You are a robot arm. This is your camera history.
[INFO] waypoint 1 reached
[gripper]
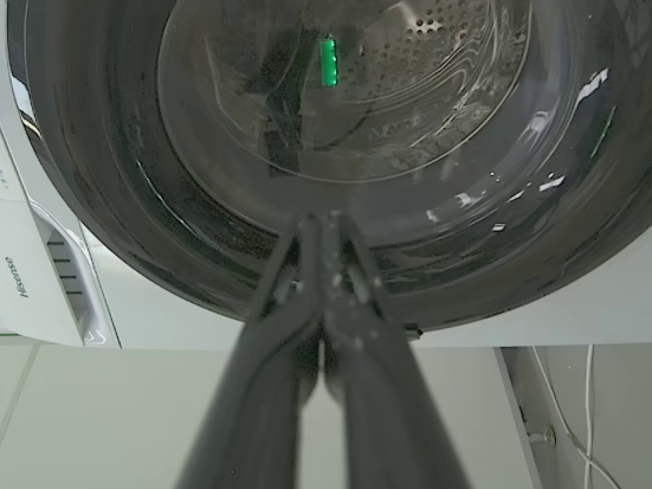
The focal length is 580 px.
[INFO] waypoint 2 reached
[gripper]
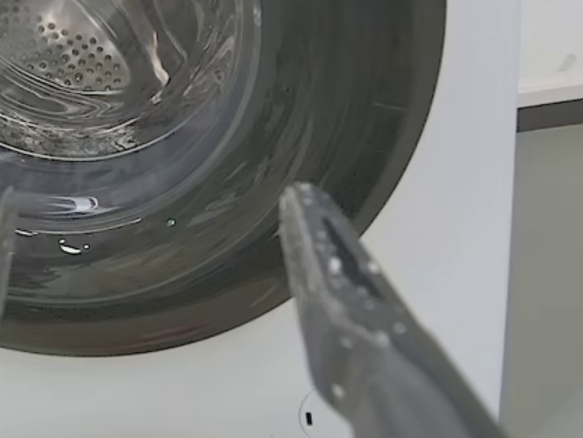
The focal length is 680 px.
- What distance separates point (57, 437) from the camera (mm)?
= 648
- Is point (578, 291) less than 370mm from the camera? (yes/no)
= No
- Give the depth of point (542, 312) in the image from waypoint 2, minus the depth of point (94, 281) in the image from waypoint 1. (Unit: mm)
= 315
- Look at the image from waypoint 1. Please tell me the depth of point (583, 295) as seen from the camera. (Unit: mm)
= 569
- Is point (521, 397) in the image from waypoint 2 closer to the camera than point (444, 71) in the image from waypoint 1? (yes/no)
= No
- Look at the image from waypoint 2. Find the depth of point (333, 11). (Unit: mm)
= 394
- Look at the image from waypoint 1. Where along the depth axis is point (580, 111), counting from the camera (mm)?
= 423
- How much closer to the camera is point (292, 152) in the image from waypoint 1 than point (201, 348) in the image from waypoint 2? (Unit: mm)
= 104
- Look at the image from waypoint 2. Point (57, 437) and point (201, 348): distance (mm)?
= 193
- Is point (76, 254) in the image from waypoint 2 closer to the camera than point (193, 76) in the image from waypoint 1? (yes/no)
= No
